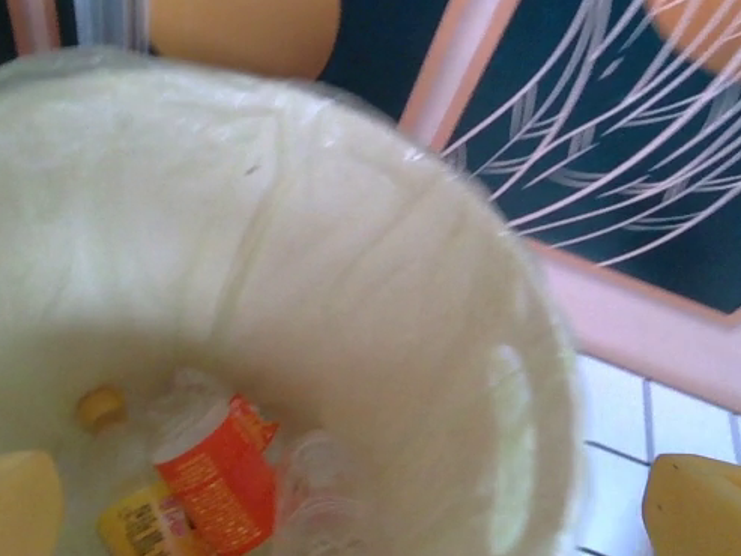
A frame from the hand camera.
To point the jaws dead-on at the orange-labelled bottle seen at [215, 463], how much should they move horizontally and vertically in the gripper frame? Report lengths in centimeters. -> The gripper should go 8.0 cm to the left and 19.3 cm down.
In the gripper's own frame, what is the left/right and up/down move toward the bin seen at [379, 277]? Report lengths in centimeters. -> To center the bin seen at [379, 277] on the tool axis, the gripper moves 1.6 cm to the right and 7.5 cm down.
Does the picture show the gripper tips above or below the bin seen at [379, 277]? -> The gripper tips appear below the bin seen at [379, 277] in the picture.
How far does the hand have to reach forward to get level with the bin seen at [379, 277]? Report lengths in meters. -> About 0.213 m along the axis.
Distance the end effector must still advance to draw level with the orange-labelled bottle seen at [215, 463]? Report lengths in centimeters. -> 19.7 cm in the pointing direction.
